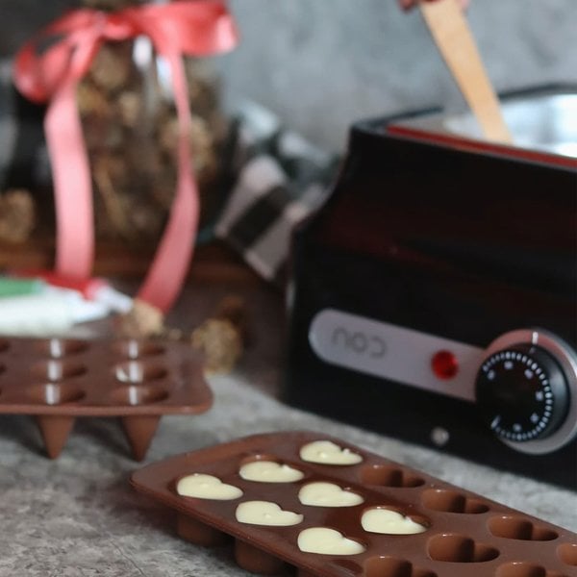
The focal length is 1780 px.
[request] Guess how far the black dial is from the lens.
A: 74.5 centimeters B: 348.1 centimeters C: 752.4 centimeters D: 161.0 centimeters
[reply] A
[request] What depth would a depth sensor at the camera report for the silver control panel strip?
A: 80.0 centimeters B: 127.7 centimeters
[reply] A
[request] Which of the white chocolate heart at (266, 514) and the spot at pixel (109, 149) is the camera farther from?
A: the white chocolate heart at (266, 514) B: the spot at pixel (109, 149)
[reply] B
